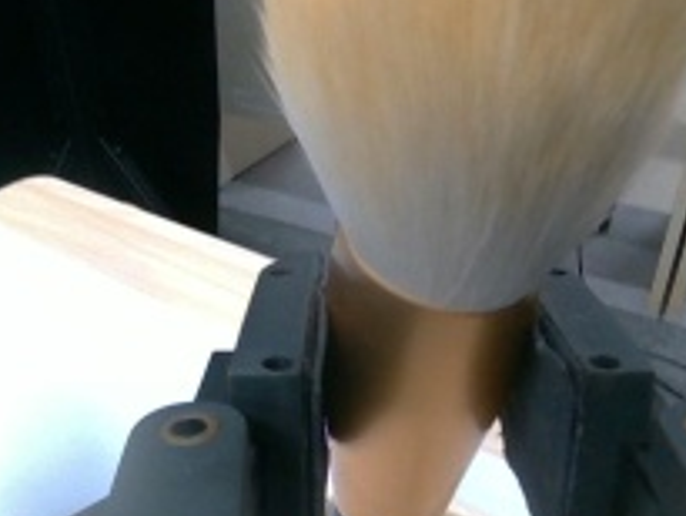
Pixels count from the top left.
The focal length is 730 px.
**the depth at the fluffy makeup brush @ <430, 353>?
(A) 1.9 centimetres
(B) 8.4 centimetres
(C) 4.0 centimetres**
(B)

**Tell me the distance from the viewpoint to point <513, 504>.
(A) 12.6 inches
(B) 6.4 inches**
(A)

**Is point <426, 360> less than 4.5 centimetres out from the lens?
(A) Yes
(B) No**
(B)

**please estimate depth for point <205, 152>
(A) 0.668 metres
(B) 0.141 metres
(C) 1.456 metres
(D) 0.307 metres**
(C)

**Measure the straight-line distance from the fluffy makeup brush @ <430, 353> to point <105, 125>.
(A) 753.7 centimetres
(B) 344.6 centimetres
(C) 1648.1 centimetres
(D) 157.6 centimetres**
(D)

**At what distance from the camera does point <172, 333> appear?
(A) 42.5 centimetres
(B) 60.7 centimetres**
(A)

